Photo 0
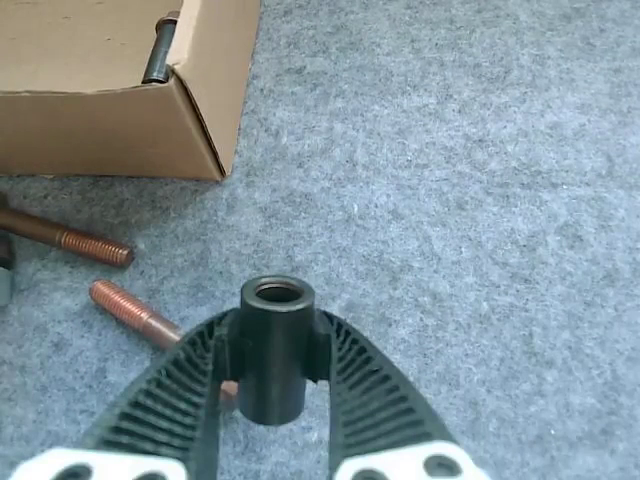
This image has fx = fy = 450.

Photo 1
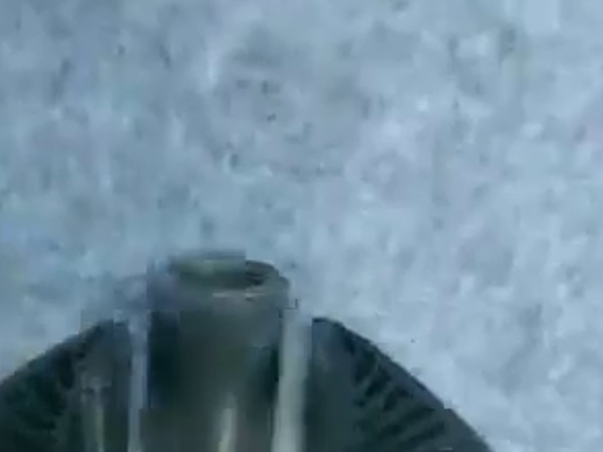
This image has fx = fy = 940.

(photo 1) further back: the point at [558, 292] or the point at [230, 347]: the point at [558, 292]
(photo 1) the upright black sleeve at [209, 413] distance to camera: 11.1 cm
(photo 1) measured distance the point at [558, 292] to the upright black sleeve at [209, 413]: 5.3 cm
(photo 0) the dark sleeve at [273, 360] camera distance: 11.3 cm
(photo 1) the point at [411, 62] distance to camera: 12.0 cm
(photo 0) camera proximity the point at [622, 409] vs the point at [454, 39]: the point at [622, 409]
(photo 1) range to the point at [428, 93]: 12.2 cm
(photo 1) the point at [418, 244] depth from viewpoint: 12.9 cm
